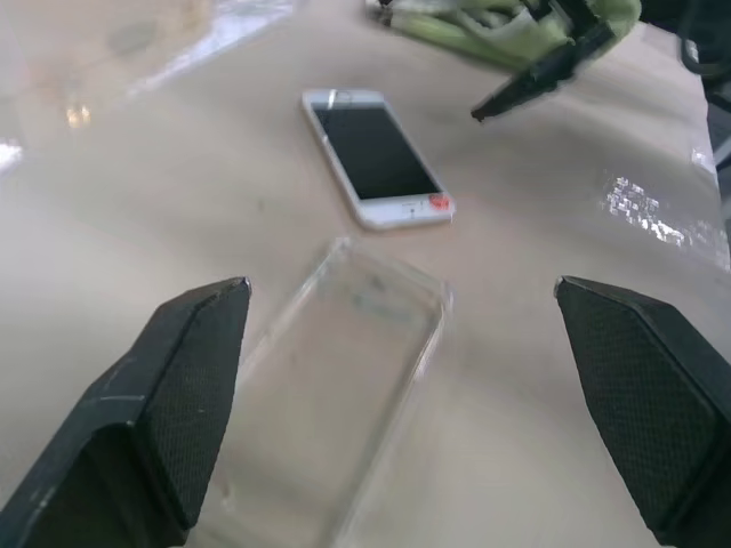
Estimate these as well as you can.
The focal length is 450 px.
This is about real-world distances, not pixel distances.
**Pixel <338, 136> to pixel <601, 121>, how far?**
0.218 m

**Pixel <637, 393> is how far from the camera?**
0.072 m

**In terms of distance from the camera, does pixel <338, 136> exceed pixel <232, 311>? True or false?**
true

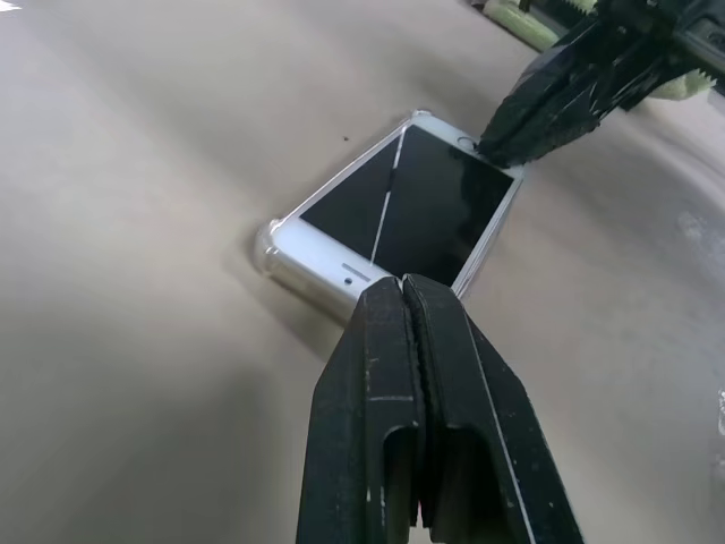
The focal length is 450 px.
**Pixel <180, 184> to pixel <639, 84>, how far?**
0.170 m

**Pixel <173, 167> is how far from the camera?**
0.131 m

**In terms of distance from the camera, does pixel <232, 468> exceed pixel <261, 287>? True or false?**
false

